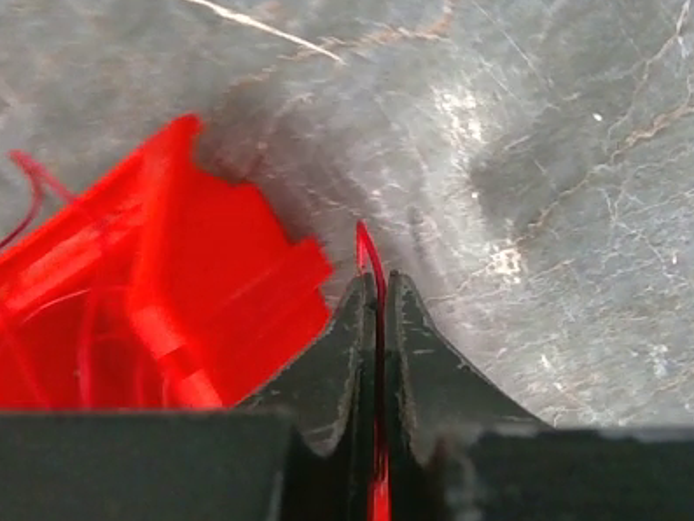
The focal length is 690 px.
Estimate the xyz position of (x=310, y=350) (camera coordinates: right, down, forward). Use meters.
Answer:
(-0.005, 0.013, 0.104)

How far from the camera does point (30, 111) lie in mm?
249

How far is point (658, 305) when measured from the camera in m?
0.191

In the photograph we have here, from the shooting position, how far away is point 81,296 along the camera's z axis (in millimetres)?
228

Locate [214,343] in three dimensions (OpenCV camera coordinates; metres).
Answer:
(-0.031, 0.019, 0.163)

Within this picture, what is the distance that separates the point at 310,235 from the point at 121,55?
0.087 metres

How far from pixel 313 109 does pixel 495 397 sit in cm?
14.4

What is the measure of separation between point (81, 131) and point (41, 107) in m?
0.018

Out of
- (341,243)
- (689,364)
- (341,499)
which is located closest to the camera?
(341,499)

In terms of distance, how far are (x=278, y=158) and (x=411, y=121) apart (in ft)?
0.151

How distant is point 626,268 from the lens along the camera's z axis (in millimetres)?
191

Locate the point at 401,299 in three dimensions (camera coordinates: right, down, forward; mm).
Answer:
(10, 7, 128)

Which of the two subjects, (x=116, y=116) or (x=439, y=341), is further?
(x=116, y=116)

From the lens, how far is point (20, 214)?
267 millimetres

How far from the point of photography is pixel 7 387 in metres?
0.231

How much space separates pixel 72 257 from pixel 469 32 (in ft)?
0.438

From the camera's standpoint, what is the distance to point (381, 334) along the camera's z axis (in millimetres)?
113

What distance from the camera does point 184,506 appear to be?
0.107ft

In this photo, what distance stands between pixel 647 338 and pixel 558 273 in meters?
0.032

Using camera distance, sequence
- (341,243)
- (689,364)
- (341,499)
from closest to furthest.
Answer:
(341,499)
(689,364)
(341,243)

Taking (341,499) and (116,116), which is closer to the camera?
(341,499)

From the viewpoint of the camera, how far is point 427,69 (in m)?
0.193

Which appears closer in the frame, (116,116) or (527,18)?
(527,18)
